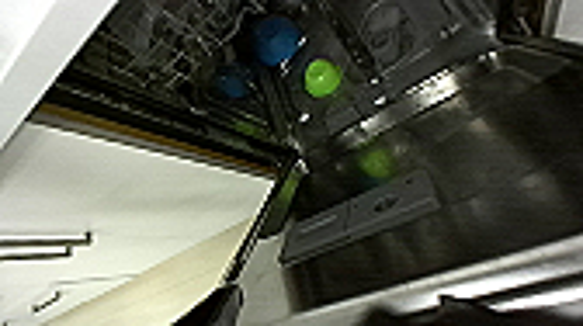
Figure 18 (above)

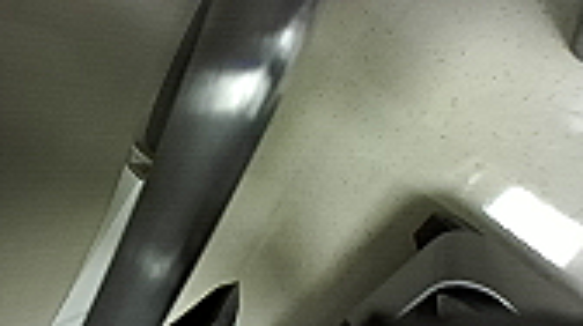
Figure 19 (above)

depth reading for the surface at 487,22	0.546m
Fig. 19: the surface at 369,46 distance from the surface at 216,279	0.688m
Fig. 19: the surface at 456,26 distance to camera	0.570m
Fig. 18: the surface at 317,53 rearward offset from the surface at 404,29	0.109m
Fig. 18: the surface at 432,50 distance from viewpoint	0.663m
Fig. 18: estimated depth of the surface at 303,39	0.785m
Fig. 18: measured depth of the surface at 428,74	0.641m
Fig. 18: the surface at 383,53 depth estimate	0.690m
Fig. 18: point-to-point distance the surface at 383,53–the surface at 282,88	0.261m
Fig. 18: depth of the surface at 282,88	0.813m
